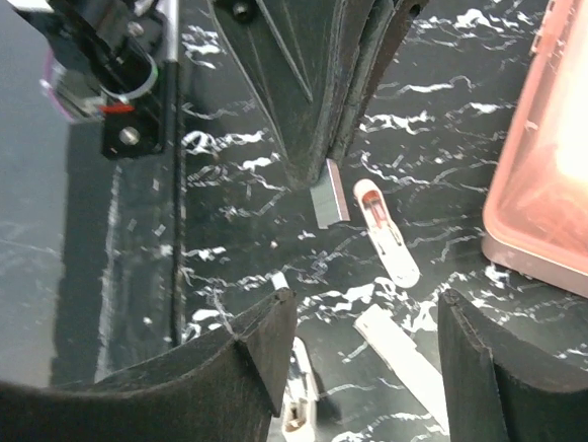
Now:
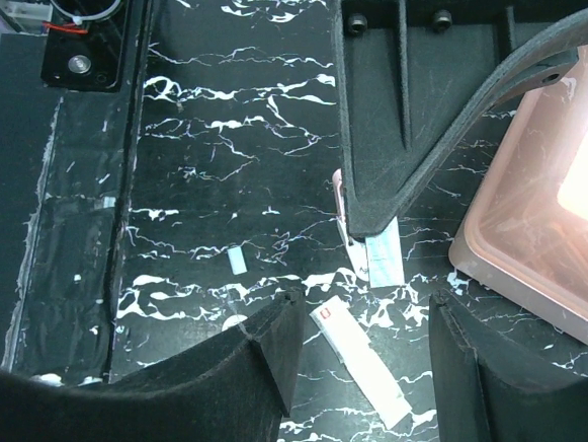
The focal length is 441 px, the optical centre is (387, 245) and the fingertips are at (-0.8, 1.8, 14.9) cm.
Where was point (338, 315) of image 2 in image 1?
[378, 323]
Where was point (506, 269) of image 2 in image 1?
[535, 251]
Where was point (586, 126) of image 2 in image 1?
[573, 81]
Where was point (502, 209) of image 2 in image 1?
[513, 190]
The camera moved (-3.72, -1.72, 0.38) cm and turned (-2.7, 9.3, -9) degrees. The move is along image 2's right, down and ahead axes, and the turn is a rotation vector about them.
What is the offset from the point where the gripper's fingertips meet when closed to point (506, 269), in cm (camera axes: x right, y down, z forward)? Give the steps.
Match in image 1: (535, 251)
Lens distortion: small
Corrected for the turn = (535, 251) rotated by (2.7, -9.3, 9) degrees = (458, 247)
Parallax in x = 458 - 506 = -48 px
Pixels from centre = 458 - 387 = 71 px
Depth = (focal length × move right - pixels from centre × move ahead) / parallax = (441 × (-3.72) - 71 × 0.38) / (-48) = (-1640.52 - 26.98) / (-48) = -1667.5 / (-48) = 34.7 cm
Right of the camera = (x - centre x) × depth / focal length = (506 - 387) × 34.7 / 441 = 9.4 cm
Down from the camera = (y - centre y) × depth / focal length = (269 - 245) × 34.7 / 441 = 1.9 cm
Offset = (right, down, depth) - fingertips = (9.4, 1.9, 34.7) - (-0.8, 1.8, 14.9) = (10.2, 0.1, 19.8) cm
Between the fingers? no
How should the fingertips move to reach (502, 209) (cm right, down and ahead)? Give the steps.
Match in image 1: (513, 190)
Lens distortion: small
Corrected for the turn = (513, 190) rotated by (2.7, -9.3, 9) degrees = (448, 185)
Parallax in x = 448 - 502 = -54 px
Pixels from centre = 448 - 387 = 61 px
Depth = (focal length × move right - pixels from centre × move ahead) / parallax = (441 × (-3.72) - 61 × 0.38) / (-54) = (-1640.52 - 23.18) / (-54) = -1663.7 / (-54) = 30.8 cm
Right of the camera = (x - centre x) × depth / focal length = (502 - 387) × 30.8 / 441 = 8.0 cm
Down from the camera = (y - centre y) × depth / focal length = (209 - 245) × 30.8 / 441 = -2.5 cm
Offset = (right, down, depth) - fingertips = (8.0, -2.5, 30.8) - (-0.8, 1.8, 14.9) = (8.8, -4.3, 15.9) cm
Between the fingers? no
